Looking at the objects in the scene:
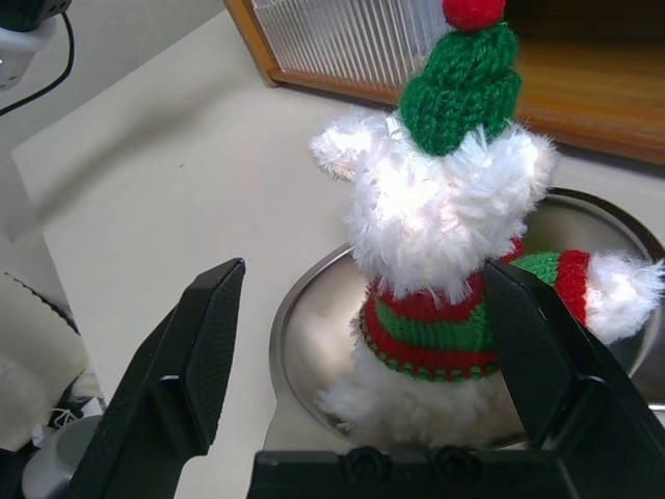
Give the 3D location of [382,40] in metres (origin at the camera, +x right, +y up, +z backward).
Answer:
(0.041, 0.155, -0.301)

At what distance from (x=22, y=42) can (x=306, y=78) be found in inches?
9.06

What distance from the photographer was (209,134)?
442 millimetres

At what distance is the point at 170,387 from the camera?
68 mm

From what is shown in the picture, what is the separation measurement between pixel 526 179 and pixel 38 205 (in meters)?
0.54

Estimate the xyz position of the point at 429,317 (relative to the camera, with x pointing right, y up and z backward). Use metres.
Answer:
(0.032, -0.022, -0.130)

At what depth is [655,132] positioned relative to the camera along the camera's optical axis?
0.706 ft

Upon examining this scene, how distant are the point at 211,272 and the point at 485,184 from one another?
0.07 m

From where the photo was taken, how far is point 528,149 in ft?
0.35

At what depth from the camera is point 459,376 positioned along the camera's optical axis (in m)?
0.13

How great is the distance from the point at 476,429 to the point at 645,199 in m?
0.17

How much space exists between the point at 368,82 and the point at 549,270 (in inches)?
10.46

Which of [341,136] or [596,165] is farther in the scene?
[596,165]

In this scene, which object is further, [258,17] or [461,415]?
[258,17]

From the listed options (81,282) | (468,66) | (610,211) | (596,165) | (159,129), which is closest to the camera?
(468,66)

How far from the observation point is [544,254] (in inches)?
5.31

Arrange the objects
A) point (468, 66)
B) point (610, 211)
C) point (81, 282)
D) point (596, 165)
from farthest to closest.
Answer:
1. point (81, 282)
2. point (596, 165)
3. point (610, 211)
4. point (468, 66)

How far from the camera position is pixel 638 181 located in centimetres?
21.9

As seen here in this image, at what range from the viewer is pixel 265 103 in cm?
44.1

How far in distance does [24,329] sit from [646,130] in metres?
1.11

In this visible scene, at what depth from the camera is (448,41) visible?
0.10 metres

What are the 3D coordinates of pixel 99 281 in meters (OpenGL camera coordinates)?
(-0.193, -0.027, -0.345)
